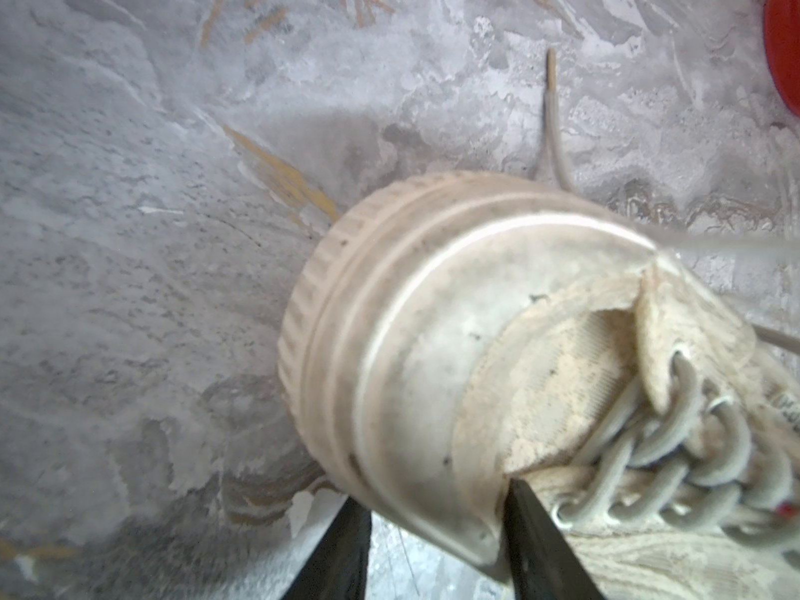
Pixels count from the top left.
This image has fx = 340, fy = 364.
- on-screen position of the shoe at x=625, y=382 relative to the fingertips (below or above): above
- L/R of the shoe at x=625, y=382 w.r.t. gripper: right
